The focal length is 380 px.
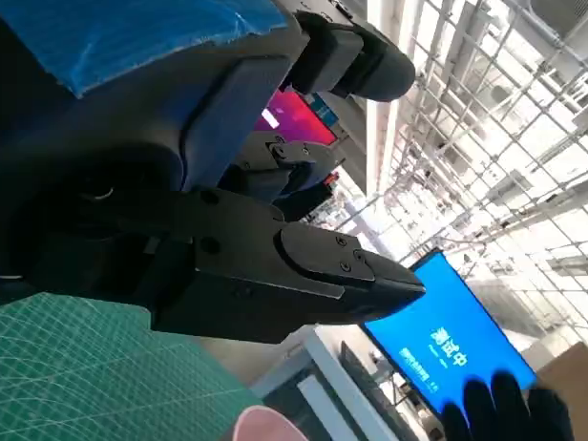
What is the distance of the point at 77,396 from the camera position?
281mm

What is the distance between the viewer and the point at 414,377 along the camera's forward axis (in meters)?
1.153

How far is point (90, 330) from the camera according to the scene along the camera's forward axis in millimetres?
342

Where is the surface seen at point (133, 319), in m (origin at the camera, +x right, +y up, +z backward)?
(-0.181, -0.111, -0.417)

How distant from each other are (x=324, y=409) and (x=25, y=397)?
3.077 feet

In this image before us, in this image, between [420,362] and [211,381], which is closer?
[211,381]

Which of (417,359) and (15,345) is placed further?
(417,359)

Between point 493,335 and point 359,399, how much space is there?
0.483 metres

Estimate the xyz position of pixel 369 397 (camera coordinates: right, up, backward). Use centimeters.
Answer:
(21.6, -50.5, -105.8)

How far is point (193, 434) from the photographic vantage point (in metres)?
0.372

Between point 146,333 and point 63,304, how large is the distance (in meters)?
0.110

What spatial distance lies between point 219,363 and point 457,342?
0.890m

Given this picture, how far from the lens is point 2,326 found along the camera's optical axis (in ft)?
0.863

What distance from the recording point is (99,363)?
32.4 cm

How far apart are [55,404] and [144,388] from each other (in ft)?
0.334

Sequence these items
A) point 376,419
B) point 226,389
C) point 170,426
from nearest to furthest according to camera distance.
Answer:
point 170,426 < point 226,389 < point 376,419

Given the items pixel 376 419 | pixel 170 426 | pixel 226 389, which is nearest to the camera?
pixel 170 426

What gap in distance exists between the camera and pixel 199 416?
0.403 metres

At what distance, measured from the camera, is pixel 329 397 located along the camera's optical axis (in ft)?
3.420

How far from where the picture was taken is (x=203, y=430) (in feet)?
1.284

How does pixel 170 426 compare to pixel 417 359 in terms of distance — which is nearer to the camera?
pixel 170 426

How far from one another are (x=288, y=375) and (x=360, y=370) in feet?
0.742

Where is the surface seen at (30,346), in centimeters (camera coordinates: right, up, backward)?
(-19.6, -9.3, -27.3)
